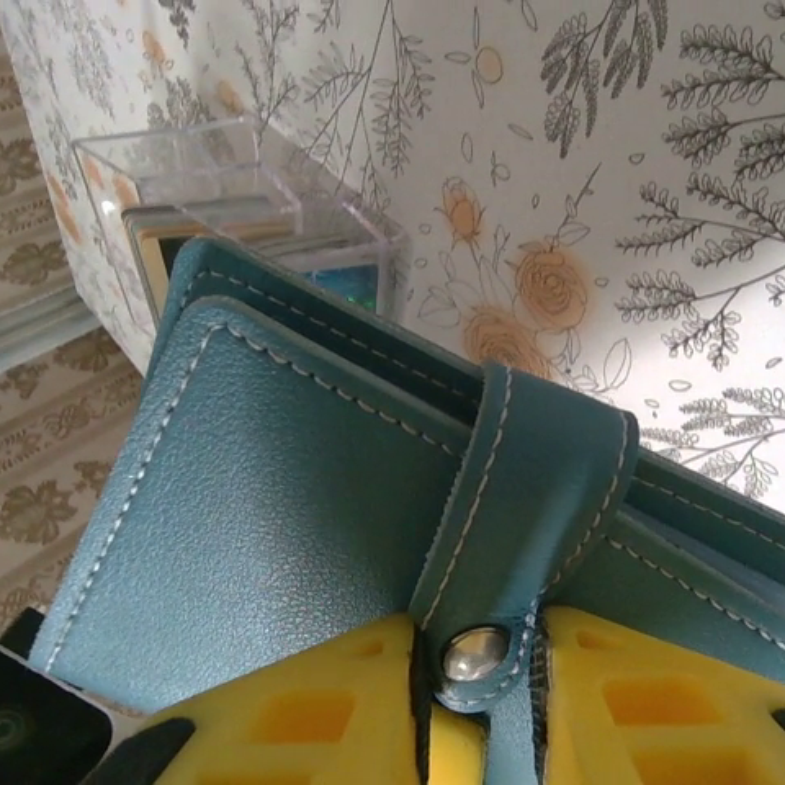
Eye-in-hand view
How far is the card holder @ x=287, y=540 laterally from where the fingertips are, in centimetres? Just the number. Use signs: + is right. -2.6
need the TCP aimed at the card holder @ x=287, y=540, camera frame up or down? up
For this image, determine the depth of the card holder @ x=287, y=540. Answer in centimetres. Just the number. 8.5
